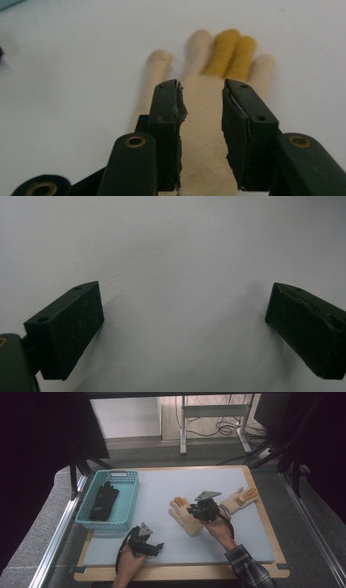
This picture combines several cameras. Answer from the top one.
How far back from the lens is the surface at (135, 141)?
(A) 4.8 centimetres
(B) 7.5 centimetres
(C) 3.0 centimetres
(B)
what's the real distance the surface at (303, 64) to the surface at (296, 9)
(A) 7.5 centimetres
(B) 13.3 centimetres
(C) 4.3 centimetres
(A)
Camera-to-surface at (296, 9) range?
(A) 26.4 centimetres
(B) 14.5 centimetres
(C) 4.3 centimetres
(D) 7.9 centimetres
(A)
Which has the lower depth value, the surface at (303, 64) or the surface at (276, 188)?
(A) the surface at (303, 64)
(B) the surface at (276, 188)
(B)
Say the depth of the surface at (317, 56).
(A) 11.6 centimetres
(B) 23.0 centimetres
(B)
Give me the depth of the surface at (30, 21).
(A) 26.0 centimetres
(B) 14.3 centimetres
(A)
